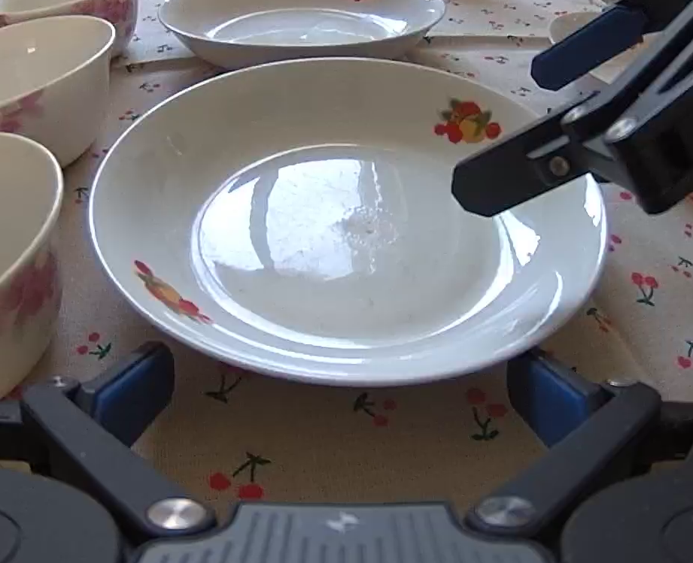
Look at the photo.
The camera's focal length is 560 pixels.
From this vantage point, how far off is the point at x=141, y=216? (in cm) Round it.
Close to 19 centimetres.
how far is it the point at x=268, y=442 to the point at x=451, y=460
(in cm) Round it.
About 5 centimetres.
The point at x=512, y=313 is how far from the camera? (in cm) Round it.
The depth is 17 centimetres.
Estimate the distance between the camera and the point at x=268, y=442. (in cm) Round it.
It's about 15 centimetres away.
Which one's nearer, the point at x=335, y=313 or the point at x=451, y=460?
It looks like the point at x=451, y=460 is nearer.
Give me the range from the camera to the point at x=374, y=332. (in cm) Round it.
The camera is 18 centimetres from the point at x=374, y=332.
Please tell me the depth of the point at x=66, y=350 as seen from the camera. (in cm) Round it.
About 17 centimetres from the camera.
